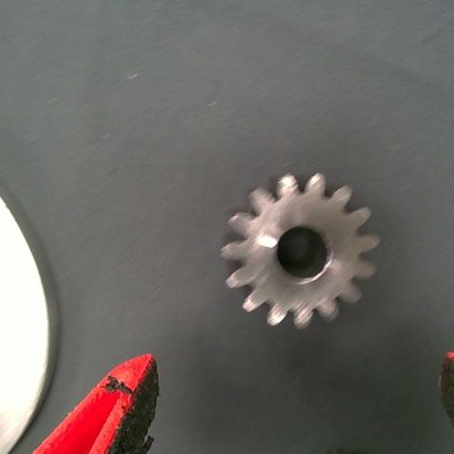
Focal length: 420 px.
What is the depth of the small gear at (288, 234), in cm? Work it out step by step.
Actual span ~ 4.2 cm
Edges: (255, 191), (336, 298)
Span in pixels = sqrt((336 - 255)**2 + (298 - 191)**2) = 134 px
Distance = focal length * actual span / span in pixels = 420 * 4.2 / 134 = 13.2 cm
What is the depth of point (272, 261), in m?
0.130
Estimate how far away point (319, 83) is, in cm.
12.9
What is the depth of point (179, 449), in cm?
15.0
